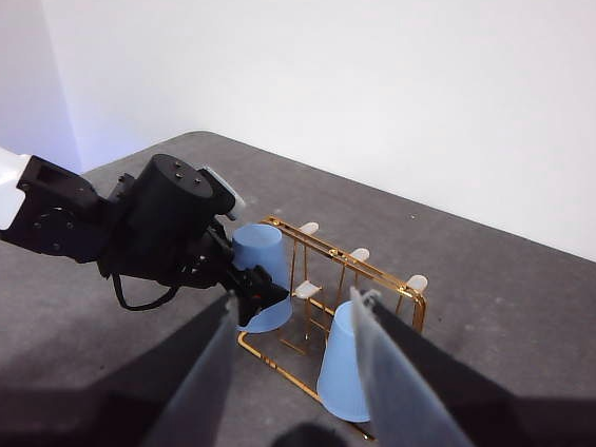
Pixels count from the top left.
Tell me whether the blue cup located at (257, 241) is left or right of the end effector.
Left
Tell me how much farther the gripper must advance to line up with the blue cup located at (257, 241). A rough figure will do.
Approx. 0.30 m
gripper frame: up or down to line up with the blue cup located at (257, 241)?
Down
